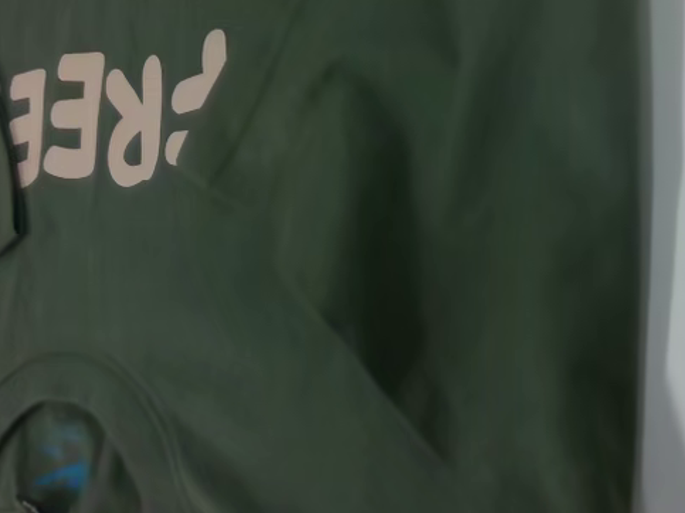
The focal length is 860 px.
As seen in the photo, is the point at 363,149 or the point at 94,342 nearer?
the point at 363,149

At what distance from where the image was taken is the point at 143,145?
335 mm

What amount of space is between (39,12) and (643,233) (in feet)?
0.988

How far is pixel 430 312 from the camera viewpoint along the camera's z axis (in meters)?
0.241

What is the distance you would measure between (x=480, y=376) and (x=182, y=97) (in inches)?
6.43

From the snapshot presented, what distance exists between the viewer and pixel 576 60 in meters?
0.211

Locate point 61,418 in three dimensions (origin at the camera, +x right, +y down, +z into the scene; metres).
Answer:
(-0.113, 0.065, 0.351)

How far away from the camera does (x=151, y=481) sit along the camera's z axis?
31.0 centimetres

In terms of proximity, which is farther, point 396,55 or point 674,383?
point 396,55

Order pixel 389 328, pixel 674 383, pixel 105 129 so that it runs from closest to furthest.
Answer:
pixel 674 383 < pixel 389 328 < pixel 105 129

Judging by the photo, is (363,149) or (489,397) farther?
(363,149)

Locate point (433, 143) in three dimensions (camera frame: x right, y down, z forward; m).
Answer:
(0.026, -0.032, 0.244)

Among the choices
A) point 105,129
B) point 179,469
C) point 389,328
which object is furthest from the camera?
point 105,129

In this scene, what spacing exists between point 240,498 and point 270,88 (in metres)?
0.136

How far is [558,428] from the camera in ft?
0.702

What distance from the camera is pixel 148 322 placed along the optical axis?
0.323 m

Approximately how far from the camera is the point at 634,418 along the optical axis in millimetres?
207

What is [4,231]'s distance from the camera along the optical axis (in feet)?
1.293

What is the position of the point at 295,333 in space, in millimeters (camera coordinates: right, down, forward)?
(-15, 25, 273)

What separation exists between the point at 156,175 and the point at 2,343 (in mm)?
121

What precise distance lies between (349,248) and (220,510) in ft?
0.326

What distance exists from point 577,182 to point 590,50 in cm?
3.2

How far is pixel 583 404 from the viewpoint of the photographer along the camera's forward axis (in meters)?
0.211
